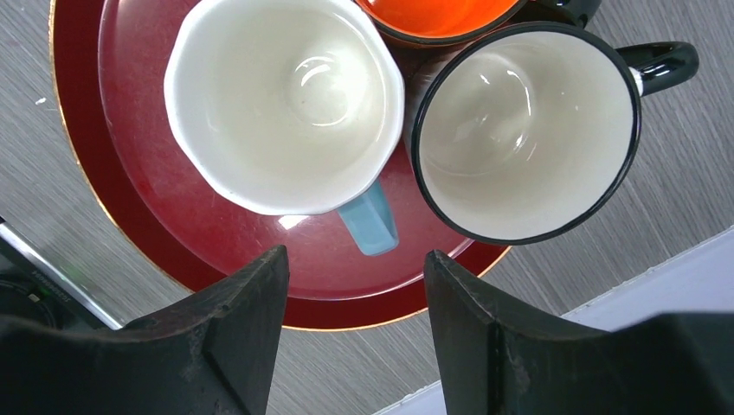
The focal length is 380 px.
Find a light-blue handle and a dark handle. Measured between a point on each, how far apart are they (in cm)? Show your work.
Light-blue handle: pixel (370, 223), depth ≈ 15.8 cm
Dark handle: pixel (672, 67), depth ≈ 14.5 cm
Offset in the image plane ≈ 13.3 cm
Depth offset = 15.8 − 14.5 = 1.3 cm
Distance = √(offset in the image plane² + depth offset²) = √(13.3² + 1.3²) = 13.4 cm
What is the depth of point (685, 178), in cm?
25.0
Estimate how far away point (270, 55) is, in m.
0.146
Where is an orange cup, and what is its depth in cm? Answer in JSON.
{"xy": [433, 17], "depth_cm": 21.7}
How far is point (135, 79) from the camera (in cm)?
23.5
